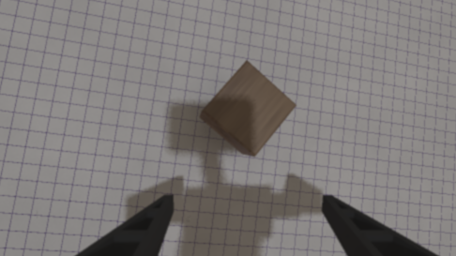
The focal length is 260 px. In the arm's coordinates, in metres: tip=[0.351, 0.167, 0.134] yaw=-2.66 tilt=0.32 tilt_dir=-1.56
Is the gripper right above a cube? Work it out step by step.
Cube: at (248, 110)
Spot straight below the gripper: (230, 184)
Gap right in the image ≈ 0.004 m
Gap up in the image ≈ 0.050 m
Image right, in the arm's axes = (cos(yaw), sin(yaw)) = (cos(-2.66), sin(-2.66)) = (-0.886, -0.463)
Image up, in the arm's axes = (-sin(yaw), cos(yaw)) = (0.463, -0.886)
Move = gap right · image right + gap up · image up = 0.004 · (-0.886, -0.463) + 0.050 · (0.463, -0.886) = (0.020, -0.046) m
Goal = tip + move = (0.351, 0.167) + (0.020, -0.046) = (0.371, 0.121) m
Length of the move = √(0.020² + (-0.046)²) = 0.050 m
Lined up (within 0.02 m)? 0.050 ≥ 0.02, so no
